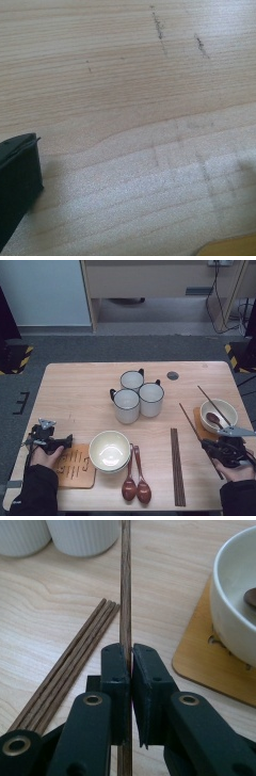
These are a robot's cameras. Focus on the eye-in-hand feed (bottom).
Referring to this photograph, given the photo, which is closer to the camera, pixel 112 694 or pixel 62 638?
pixel 112 694

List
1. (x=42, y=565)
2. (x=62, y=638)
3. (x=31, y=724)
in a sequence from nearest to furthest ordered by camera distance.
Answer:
(x=31, y=724) → (x=62, y=638) → (x=42, y=565)

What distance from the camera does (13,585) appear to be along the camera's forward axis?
0.262 meters

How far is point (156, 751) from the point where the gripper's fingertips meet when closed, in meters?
0.092

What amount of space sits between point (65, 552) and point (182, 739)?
0.881 ft

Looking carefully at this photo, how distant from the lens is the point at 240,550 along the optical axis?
0.191 m

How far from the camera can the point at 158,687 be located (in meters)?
0.079

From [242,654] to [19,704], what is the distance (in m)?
0.180

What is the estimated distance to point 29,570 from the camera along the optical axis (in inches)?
10.79

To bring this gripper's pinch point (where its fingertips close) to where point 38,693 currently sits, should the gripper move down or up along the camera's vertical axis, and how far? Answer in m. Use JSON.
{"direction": "down", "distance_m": 0.030}

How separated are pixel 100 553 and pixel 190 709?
0.846 feet

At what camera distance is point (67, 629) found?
228 mm

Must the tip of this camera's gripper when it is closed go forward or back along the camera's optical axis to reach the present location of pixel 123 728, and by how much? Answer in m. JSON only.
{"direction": "back", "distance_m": 0.031}

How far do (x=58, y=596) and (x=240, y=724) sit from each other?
21.0cm

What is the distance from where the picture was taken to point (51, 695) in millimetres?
189

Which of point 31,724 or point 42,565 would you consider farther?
point 42,565

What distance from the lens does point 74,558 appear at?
0.921ft

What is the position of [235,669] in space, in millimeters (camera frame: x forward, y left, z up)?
(198, -87, -18)

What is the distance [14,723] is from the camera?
0.583 feet

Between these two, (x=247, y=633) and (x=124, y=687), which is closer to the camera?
(x=124, y=687)

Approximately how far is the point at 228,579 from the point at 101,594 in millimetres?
122

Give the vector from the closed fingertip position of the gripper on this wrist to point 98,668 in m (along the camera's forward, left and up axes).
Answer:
(0.092, 0.024, -0.010)

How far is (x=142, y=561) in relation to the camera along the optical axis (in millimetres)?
274

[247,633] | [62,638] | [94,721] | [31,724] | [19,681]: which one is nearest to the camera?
[94,721]

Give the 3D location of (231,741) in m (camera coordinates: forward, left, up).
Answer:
(0.057, -0.024, -0.022)

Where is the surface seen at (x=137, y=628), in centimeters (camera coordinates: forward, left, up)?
(22.6, -0.9, 1.9)

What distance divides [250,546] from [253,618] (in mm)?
60
